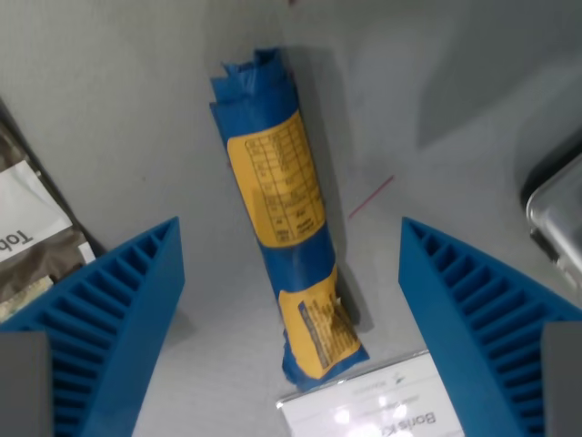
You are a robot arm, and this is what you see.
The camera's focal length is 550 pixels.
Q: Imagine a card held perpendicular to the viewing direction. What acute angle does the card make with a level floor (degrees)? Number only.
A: 22
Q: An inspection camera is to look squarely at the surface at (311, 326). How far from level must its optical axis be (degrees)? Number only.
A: 88
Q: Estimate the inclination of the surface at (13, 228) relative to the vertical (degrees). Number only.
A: 87
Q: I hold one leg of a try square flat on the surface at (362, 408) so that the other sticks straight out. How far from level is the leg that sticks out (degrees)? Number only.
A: 89
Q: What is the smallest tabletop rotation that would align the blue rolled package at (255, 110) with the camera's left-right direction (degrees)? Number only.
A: 74
